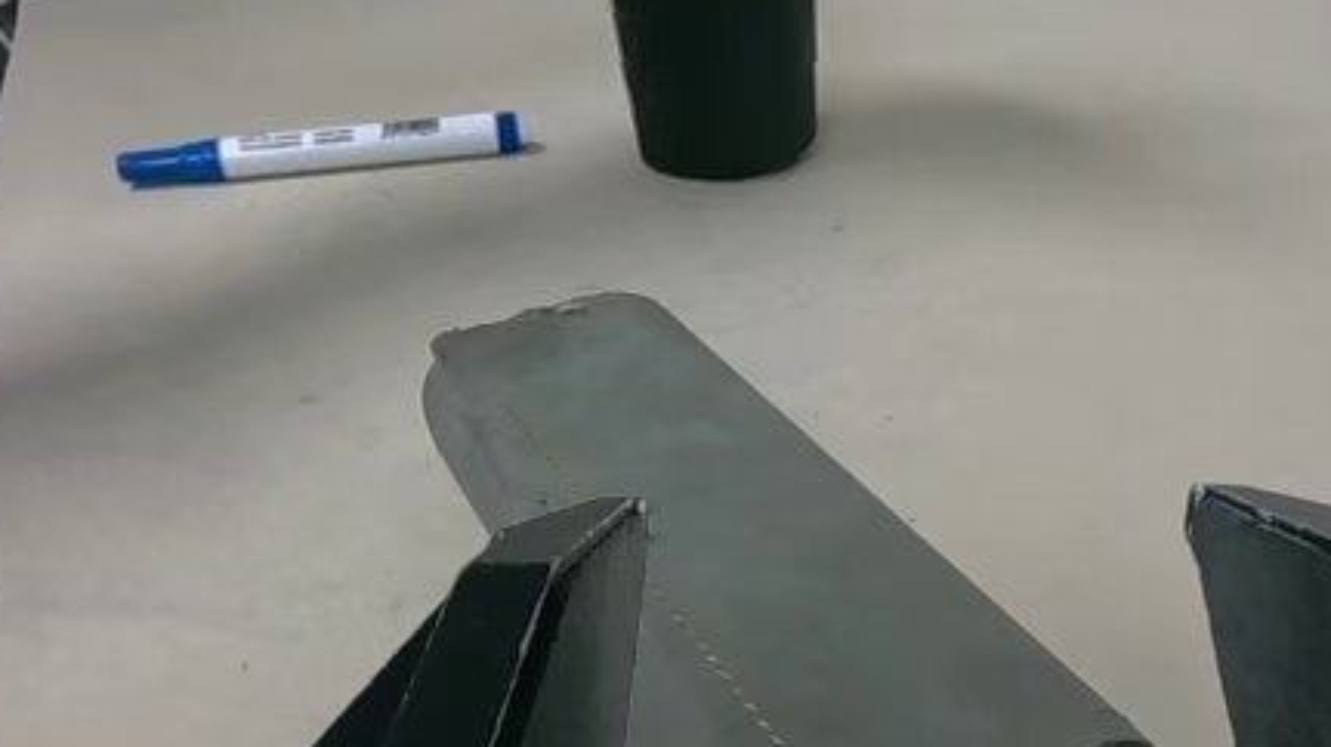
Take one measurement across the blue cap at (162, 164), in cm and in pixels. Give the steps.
Physical size ≈ 3.5 cm
Opposite edges: (118, 168), (220, 160)
Size in pixels = √((220 - 118)² + (168 - 160)²) = 102 px
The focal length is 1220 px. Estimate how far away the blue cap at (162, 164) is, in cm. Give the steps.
Distance = focal length · physical size / size in pixels = 1220 · 3.5 / 102 = 41.9 cm
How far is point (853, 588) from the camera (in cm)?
17.5
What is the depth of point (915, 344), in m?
0.293
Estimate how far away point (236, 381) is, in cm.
28.9
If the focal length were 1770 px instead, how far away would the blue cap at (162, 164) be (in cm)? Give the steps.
Distance = focal length · physical size / size in pixels = 1770 · 3.5 / 102 = 60.7 cm
